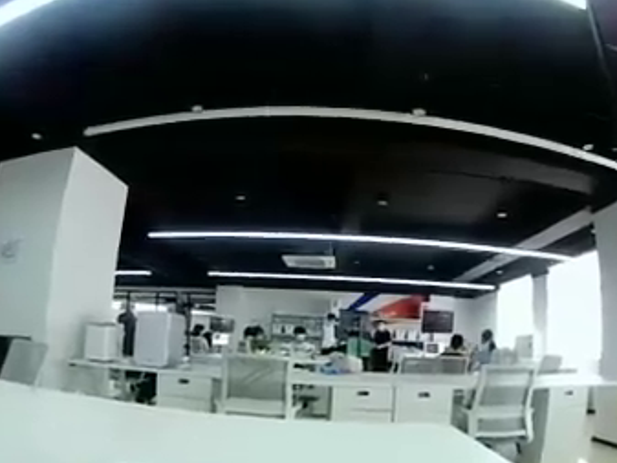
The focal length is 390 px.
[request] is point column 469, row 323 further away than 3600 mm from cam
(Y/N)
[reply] Y
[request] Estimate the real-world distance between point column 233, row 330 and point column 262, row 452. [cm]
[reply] Estimated: 458.6 cm.
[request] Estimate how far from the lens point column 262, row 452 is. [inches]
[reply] The depth is 26.7 in.
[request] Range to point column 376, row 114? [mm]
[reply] Approximately 2934 mm.
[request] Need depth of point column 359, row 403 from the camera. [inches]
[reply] Point column 359, row 403 sits about 88.7 in away.
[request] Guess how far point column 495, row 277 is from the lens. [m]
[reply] 5.248 m, roughly.
